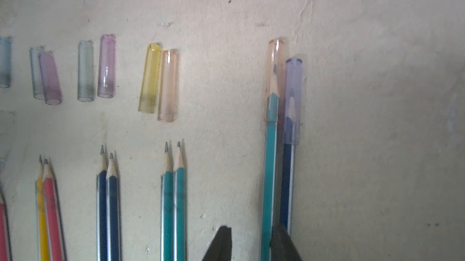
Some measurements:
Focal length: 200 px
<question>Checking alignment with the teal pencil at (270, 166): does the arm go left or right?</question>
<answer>Should be right.</answer>
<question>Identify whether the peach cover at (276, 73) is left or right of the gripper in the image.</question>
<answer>I'd say right.</answer>
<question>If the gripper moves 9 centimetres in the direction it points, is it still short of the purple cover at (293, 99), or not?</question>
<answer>No.</answer>
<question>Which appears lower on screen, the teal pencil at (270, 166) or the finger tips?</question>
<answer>The finger tips are lower in the picture.</answer>
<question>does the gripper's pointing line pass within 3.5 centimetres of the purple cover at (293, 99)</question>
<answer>No.</answer>
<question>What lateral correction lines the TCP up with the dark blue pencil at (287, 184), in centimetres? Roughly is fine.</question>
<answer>About 2 centimetres right, I think.</answer>
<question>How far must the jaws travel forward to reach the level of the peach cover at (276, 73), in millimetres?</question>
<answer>Estimated 66 millimetres.</answer>
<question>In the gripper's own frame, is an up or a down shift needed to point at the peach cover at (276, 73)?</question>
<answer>You'd move up.</answer>
